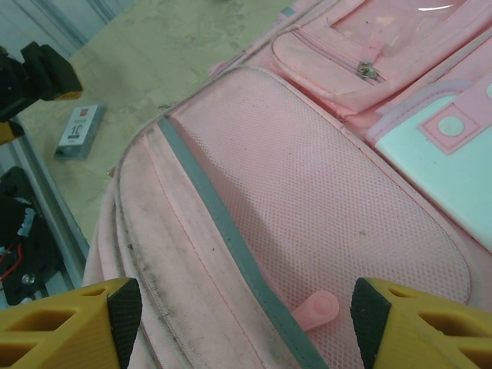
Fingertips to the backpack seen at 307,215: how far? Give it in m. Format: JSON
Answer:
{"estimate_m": 0.099}
